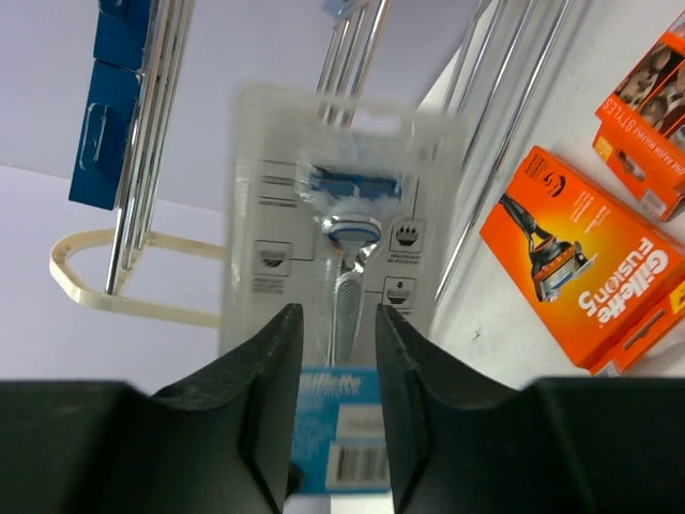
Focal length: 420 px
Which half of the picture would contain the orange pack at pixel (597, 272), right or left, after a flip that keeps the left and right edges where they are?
right
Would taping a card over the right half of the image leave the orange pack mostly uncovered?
no
